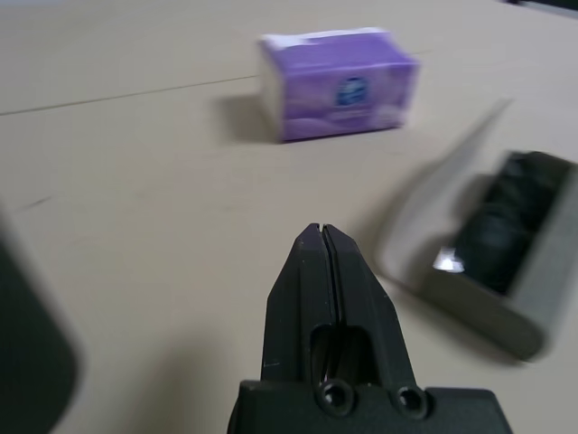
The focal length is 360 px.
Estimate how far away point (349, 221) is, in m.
0.24
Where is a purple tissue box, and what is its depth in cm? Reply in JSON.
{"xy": [338, 81], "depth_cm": 28.1}
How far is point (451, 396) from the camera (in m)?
0.06
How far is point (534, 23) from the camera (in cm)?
61.3
